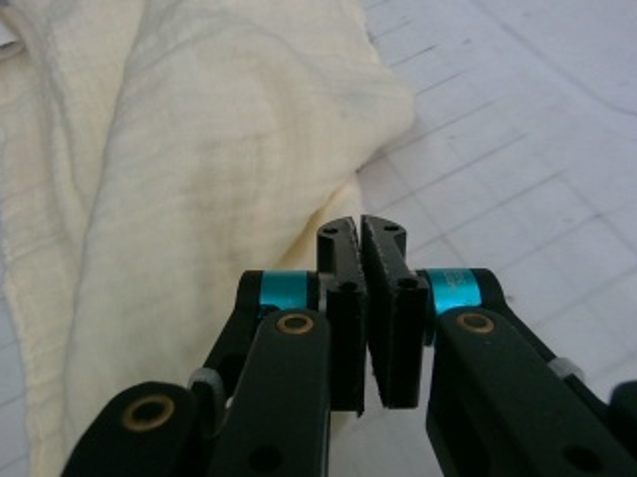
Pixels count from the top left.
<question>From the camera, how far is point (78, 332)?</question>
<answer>4.7 inches</answer>
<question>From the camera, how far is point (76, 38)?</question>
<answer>7.4 inches</answer>
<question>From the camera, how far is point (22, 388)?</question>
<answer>5.6 inches</answer>
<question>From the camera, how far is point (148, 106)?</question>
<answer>6.0 inches</answer>
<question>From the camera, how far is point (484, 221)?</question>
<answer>5.8 inches</answer>
